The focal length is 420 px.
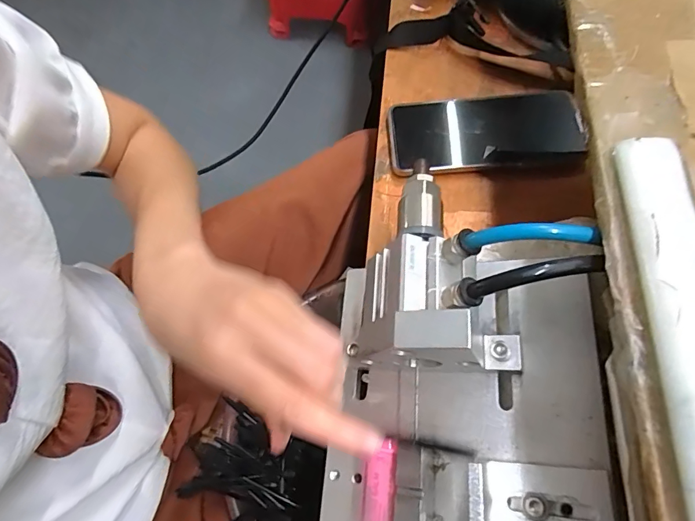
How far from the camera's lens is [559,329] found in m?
0.249

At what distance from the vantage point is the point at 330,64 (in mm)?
1452

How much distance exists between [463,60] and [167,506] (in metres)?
0.525

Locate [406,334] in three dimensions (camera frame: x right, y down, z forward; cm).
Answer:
(2.9, 3.7, 21.0)

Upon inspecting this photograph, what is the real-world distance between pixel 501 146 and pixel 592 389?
0.252 m

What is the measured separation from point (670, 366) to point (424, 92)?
33.1 cm

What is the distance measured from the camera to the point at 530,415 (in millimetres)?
236

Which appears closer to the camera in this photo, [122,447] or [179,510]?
[122,447]

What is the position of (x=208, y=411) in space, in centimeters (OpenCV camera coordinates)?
(-14.9, 16.3, 45.5)

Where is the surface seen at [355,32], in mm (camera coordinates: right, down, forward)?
(27, -778, 1440)

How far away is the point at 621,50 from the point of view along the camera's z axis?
23.3 centimetres

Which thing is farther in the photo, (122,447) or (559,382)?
(122,447)

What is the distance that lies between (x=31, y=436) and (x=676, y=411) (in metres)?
0.322

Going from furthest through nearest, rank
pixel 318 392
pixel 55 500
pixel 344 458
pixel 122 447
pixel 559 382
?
1. pixel 122 447
2. pixel 55 500
3. pixel 344 458
4. pixel 559 382
5. pixel 318 392

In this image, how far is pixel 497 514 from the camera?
0.218 metres

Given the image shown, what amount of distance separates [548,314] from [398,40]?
0.327m

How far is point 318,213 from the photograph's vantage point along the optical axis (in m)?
0.460

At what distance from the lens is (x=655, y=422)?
0.151 m

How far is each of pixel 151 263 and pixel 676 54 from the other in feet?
1.032

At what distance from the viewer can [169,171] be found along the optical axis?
0.330 meters

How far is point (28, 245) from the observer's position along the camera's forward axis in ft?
0.805

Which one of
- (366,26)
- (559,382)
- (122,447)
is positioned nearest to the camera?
(559,382)

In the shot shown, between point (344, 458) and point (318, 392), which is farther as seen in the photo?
point (344, 458)
